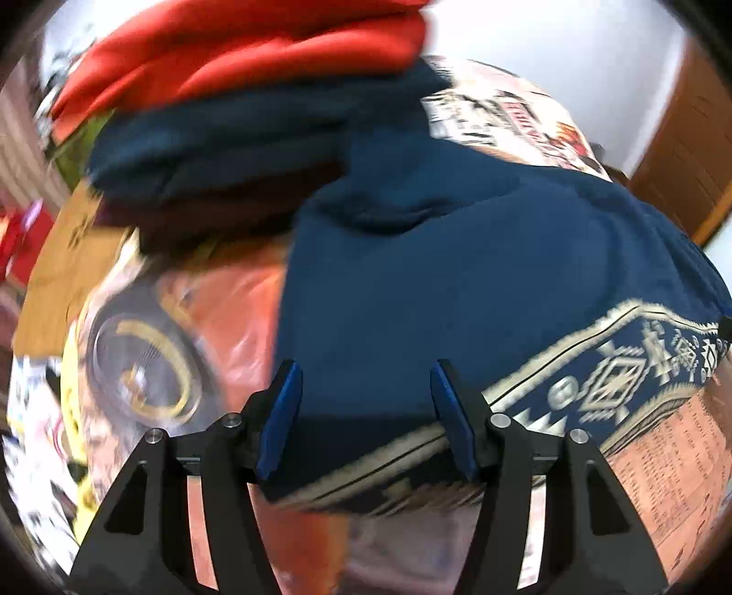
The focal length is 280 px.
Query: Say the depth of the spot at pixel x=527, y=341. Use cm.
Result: 11.9 centimetres
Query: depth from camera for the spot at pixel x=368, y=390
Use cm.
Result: 12.3 centimetres
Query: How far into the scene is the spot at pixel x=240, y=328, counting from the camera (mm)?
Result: 186 millimetres
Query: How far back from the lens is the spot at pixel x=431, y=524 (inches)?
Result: 4.0 inches
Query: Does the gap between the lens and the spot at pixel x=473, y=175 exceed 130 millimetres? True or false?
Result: True
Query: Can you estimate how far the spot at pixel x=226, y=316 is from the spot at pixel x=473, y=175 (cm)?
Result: 19.8 centimetres
